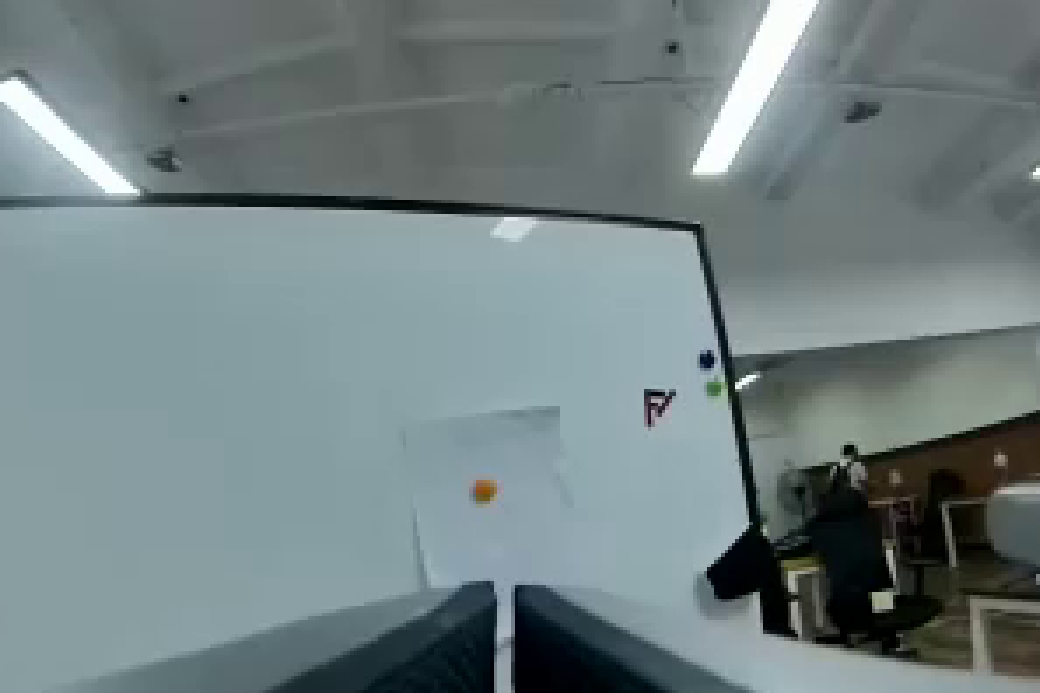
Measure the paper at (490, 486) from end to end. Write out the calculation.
Actual size ~ 23.3 cm
Endpoints: (480, 413), (504, 583)
Size in pixels = sqrt((504 - 480)**2 + (583 - 413)**2) = 172 px
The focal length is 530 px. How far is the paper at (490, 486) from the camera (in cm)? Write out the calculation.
Distance from the camera = focal length * actual size / size in pixels = 530 * 23.3 / 172 = 71.8 cm
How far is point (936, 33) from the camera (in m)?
2.50
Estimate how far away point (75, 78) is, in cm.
258.1
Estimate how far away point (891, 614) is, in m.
2.74
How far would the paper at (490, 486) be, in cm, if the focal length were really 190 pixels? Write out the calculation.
Distance from the camera = focal length * actual size / size in pixels = 190 * 23.3 / 172 = 25.7 cm
